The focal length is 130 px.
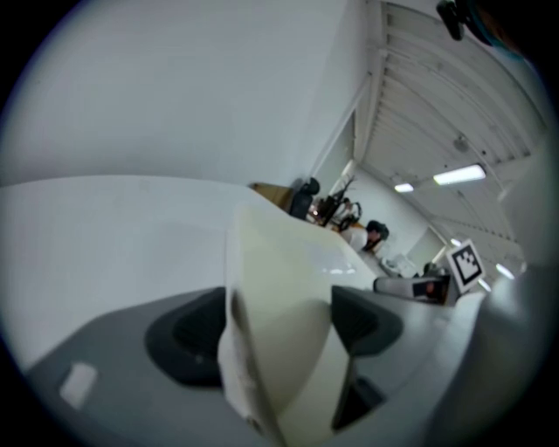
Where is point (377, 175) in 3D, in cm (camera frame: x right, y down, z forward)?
(356.2, -175.8, 402.5)

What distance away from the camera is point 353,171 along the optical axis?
4.315 m

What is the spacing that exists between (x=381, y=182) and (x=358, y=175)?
0.898 metres

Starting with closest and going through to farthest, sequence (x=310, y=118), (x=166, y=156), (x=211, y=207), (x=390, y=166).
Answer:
(x=211, y=207) < (x=166, y=156) < (x=310, y=118) < (x=390, y=166)

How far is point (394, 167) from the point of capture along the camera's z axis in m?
2.962

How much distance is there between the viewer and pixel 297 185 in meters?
1.336

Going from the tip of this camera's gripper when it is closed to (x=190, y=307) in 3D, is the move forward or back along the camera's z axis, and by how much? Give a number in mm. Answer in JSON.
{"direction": "back", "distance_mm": 61}

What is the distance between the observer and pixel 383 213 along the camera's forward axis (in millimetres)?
4169

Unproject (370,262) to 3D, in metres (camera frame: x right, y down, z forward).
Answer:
(2.818, 1.247, 3.552)

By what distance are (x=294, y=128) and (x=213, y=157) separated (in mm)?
549

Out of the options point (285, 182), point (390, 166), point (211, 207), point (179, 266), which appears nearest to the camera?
point (179, 266)

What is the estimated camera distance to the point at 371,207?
14.092 feet

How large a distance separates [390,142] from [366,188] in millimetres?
2310

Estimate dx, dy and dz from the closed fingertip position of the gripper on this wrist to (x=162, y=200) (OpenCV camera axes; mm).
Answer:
(-233, -96, 86)

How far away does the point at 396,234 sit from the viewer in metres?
4.058

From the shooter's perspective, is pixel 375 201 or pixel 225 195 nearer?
pixel 225 195

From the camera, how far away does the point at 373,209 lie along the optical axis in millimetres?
4285

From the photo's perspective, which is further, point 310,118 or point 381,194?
point 381,194

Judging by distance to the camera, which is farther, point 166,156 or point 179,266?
point 166,156

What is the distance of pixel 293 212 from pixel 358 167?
4.588 metres

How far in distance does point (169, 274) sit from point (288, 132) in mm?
851

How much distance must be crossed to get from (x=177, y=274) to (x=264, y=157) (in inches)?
27.79

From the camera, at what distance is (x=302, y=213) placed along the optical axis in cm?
142.9

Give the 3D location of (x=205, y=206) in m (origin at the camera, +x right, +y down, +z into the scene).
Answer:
(-0.160, -0.035, 0.255)

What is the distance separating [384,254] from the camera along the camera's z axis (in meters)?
4.242

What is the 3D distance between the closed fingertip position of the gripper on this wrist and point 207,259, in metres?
0.121

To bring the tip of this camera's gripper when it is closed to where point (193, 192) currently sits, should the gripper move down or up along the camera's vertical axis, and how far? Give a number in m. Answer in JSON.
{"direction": "up", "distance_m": 0.125}
